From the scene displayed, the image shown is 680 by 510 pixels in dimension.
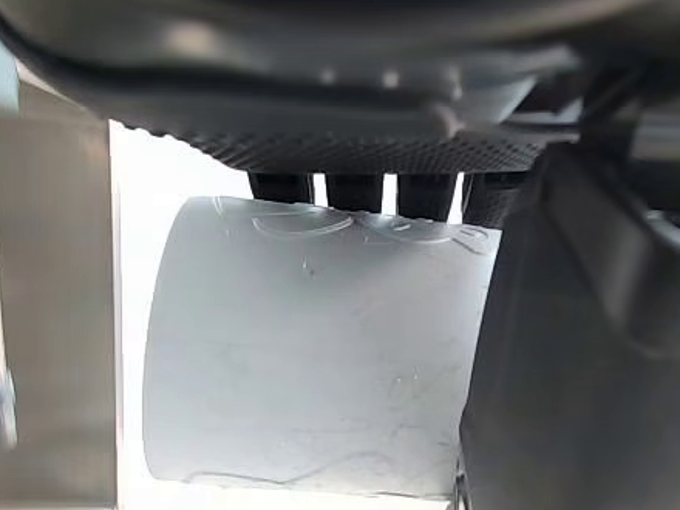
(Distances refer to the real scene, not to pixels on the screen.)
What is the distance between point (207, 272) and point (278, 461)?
1.50 inches

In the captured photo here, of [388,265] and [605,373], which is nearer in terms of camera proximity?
[605,373]

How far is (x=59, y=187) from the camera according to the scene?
0.41 meters

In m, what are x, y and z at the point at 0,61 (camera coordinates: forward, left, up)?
(0.249, 0.166, 0.094)

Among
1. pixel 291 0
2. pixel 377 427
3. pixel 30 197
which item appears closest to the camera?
pixel 291 0

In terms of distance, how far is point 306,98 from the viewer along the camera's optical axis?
0.06 meters

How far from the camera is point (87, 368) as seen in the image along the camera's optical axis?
44.1cm

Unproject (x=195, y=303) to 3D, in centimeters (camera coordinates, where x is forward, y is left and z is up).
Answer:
(8.8, 2.7, -0.9)

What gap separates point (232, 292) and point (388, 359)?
0.03 meters

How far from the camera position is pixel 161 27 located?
4.9 cm

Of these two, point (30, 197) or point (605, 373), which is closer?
point (605, 373)

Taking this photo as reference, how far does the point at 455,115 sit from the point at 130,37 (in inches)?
1.38

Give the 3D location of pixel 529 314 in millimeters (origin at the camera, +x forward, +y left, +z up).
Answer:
(55, -23, -7)

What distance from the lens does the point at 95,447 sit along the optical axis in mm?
454

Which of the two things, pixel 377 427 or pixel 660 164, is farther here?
pixel 377 427

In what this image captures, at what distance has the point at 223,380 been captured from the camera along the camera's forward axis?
85mm

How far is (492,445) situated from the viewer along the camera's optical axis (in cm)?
6.2

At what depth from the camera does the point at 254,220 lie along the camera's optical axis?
9.7cm

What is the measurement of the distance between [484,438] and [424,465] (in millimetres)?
22

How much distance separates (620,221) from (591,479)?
3.0 centimetres

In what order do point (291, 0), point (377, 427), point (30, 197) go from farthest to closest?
point (30, 197)
point (377, 427)
point (291, 0)

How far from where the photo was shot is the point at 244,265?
0.09 m
